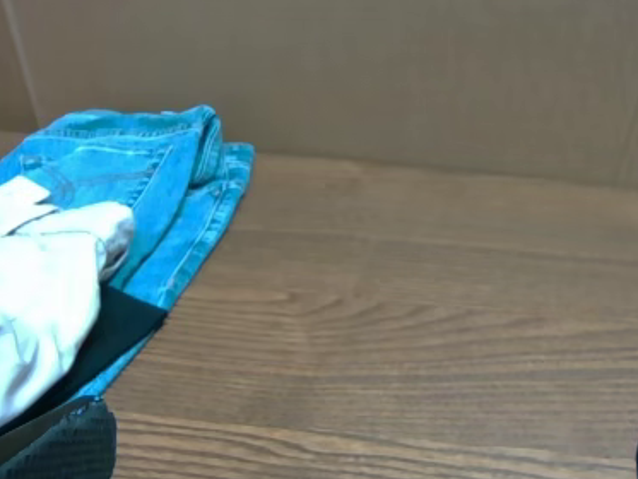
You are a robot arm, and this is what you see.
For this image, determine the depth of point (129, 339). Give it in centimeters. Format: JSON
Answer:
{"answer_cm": 35.5}
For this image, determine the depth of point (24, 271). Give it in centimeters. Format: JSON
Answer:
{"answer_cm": 35.2}
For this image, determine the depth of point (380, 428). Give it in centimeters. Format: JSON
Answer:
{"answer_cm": 30.4}
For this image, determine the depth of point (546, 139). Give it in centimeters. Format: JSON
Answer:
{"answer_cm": 57.2}
